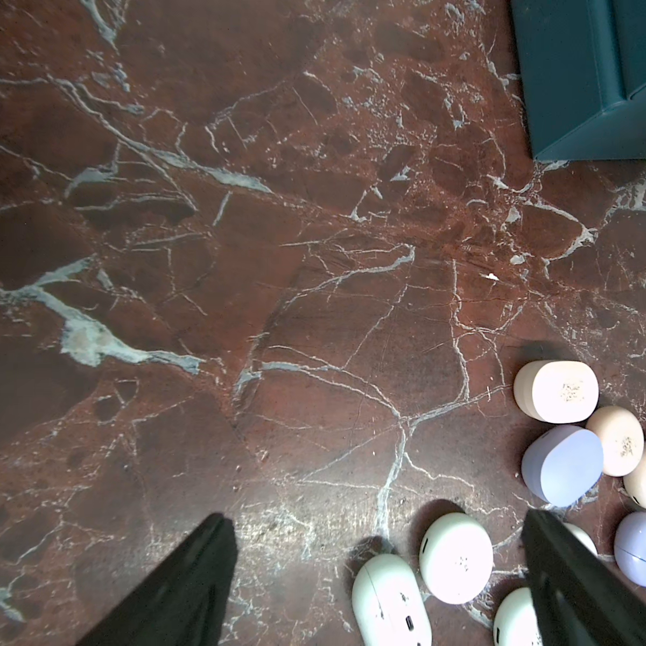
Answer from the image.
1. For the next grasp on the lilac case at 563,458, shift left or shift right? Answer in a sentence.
To reach the lilac case at 563,458, the hand has to go right.
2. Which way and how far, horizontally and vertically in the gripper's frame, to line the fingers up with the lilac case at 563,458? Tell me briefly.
It's 5.1 in right and 4.1 in down.
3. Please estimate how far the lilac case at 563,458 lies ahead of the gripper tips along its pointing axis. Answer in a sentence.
Projected onto the approach axis, the distance from the fingertips to the lilac case at 563,458 comes to 4.7 in.
